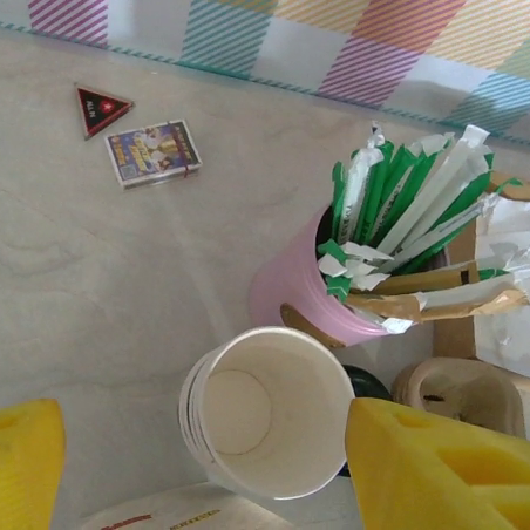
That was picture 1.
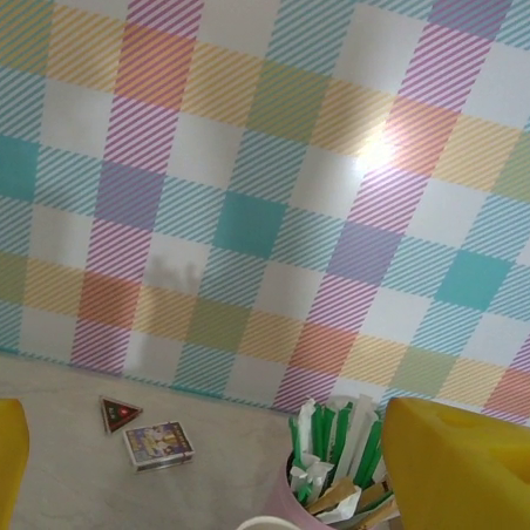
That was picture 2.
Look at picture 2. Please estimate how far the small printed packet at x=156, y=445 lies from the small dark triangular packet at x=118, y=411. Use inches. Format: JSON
{"estimate_in": 3.4}
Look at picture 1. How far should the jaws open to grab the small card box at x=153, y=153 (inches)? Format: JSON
{"estimate_in": 3.4}
